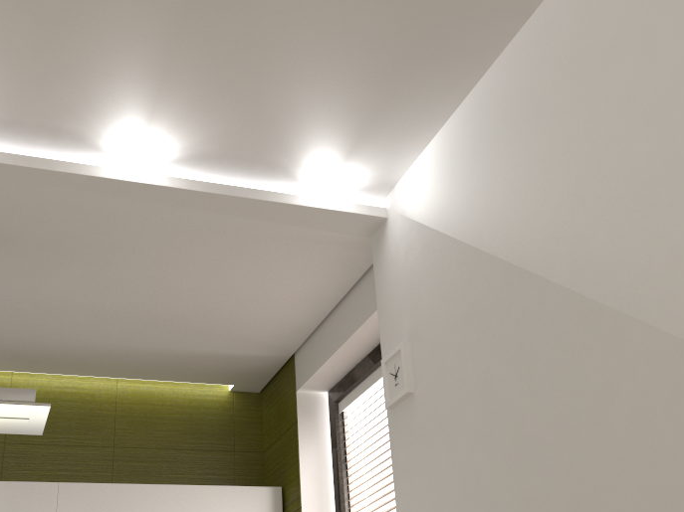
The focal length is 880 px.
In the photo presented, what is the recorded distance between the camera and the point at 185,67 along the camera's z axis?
8.49 feet

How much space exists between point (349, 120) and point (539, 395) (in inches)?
44.1

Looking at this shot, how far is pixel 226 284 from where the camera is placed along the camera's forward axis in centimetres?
369

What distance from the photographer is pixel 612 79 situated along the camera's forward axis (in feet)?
6.92

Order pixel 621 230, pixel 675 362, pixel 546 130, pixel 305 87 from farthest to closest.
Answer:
pixel 305 87 → pixel 546 130 → pixel 621 230 → pixel 675 362

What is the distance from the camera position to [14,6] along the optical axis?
2331 millimetres

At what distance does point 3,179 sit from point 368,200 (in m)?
1.28

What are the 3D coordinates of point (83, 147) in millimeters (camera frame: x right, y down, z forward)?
(-851, -356, 2908)

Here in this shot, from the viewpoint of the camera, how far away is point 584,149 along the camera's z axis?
7.16 feet

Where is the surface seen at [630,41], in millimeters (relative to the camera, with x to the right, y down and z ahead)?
(675, -503, 2064)

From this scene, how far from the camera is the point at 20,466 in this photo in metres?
4.28

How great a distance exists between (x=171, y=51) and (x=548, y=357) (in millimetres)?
1345

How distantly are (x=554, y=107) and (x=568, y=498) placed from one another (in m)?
1.00

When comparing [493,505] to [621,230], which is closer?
[621,230]

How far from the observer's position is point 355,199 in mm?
3313

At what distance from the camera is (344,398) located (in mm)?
4234

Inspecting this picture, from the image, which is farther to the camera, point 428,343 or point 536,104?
point 428,343

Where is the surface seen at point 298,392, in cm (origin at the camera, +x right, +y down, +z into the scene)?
(-22, 68, 439)

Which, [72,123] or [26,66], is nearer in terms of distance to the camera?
[26,66]

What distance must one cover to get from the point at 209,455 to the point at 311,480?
71 centimetres

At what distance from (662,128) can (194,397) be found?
3.37 metres

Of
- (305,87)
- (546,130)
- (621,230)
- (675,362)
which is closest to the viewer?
(675,362)

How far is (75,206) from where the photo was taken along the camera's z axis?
3.06 meters
